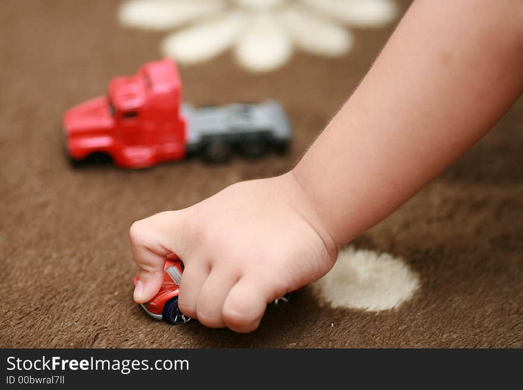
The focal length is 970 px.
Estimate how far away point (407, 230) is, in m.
0.348
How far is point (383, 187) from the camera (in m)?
0.289
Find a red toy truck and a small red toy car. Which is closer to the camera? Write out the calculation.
Red toy truck: at (168, 123), depth ≈ 38.8 cm
Small red toy car: at (172, 293), depth ≈ 30.0 cm
Compare the depths: 30.0 < 38.8
Closer to the camera: small red toy car
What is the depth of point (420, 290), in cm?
32.0
